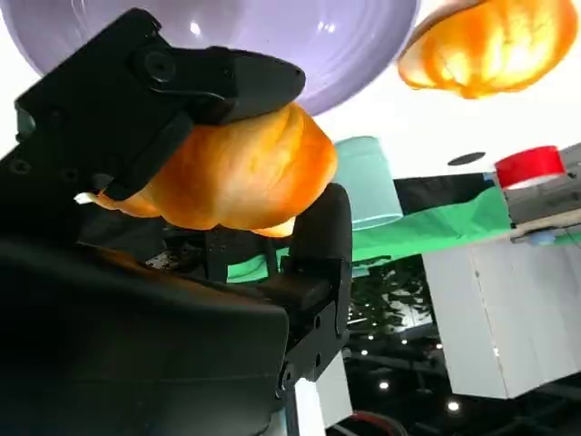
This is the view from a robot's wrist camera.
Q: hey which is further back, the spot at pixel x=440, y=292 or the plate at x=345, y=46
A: The spot at pixel x=440, y=292
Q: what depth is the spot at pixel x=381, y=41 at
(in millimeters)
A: 211 mm
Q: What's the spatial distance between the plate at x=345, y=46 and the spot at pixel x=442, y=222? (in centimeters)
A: 76 cm
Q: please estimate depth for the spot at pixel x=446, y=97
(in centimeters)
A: 34 cm
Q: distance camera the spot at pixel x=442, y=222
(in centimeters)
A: 89 cm
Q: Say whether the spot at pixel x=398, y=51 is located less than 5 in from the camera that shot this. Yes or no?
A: No
